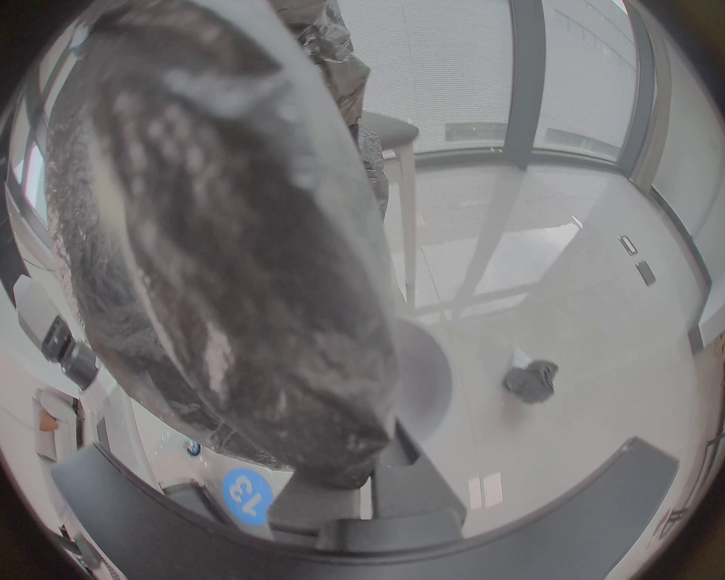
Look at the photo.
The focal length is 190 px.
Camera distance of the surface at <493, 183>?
Approx. 0.782 metres
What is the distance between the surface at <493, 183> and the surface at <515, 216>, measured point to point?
Approx. 0.259 metres
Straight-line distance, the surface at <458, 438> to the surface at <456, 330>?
Approx. 0.275 metres
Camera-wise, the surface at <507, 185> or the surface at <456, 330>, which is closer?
The surface at <456, 330>
